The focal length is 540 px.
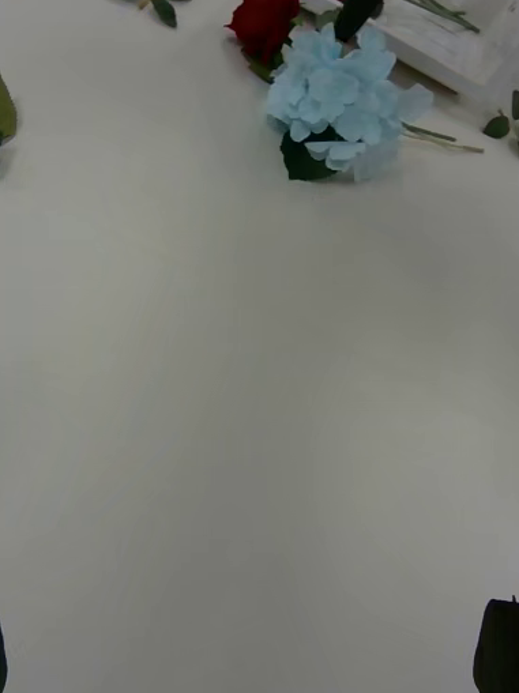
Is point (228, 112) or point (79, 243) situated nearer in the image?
point (79, 243)

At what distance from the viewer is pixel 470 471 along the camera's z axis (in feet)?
1.451

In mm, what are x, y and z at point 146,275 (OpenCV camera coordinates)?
(-91, -57, 430)

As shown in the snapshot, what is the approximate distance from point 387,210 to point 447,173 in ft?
0.433

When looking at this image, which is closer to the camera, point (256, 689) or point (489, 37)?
point (256, 689)

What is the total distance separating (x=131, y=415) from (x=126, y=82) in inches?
14.28

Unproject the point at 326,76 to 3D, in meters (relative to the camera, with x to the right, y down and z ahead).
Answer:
(0.064, -0.261, 0.519)

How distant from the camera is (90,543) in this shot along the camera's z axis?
0.320 metres

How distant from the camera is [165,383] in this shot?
1.275ft

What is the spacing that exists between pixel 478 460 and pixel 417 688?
184mm

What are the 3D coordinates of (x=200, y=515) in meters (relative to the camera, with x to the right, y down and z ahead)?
(-0.039, 0.112, 0.350)

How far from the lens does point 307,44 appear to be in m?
0.532

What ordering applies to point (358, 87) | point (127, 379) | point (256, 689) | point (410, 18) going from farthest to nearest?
point (410, 18)
point (358, 87)
point (127, 379)
point (256, 689)

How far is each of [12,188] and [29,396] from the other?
0.186m

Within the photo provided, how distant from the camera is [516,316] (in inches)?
22.08

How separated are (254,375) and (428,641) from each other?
0.728 ft

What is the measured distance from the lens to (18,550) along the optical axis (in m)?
0.305

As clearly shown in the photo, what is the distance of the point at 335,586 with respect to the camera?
1.173 ft

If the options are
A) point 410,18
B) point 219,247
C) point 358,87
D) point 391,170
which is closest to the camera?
point 219,247

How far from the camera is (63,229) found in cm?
42.5

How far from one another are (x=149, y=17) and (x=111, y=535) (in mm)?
571

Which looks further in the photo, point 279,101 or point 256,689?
point 279,101

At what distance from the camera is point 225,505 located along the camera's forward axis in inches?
14.13
